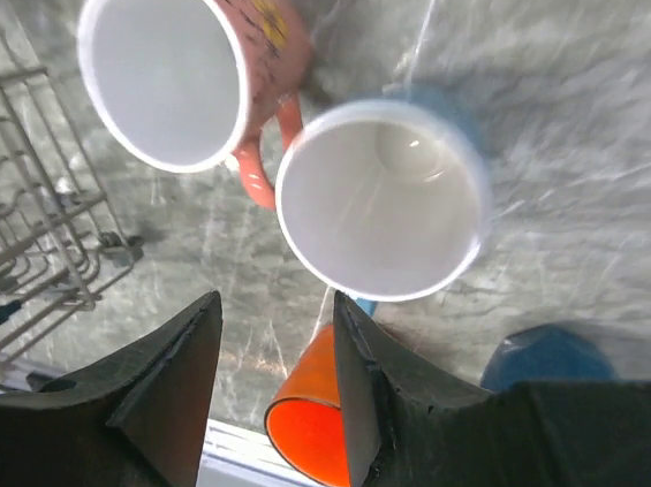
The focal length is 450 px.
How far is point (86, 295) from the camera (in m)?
0.299
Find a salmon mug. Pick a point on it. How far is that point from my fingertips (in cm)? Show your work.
Where the fingertips would meet: at (274, 305), depth: about 14.9 cm
Salmon mug: at (191, 60), depth: about 21.7 cm
Forward = object depth - fingertip depth = 21.7 - 14.9 = 6.8 cm
Right of the fingertips: about -4.2 cm
Down from the fingertips: about -10.9 cm
Distance = sqrt(forward^2 + right^2 + down^2) = sqrt(6.8^2 + (-4.2)^2 + (-10.9)^2) = 13.5 cm
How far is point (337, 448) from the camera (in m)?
0.328
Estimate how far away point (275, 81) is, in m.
0.192
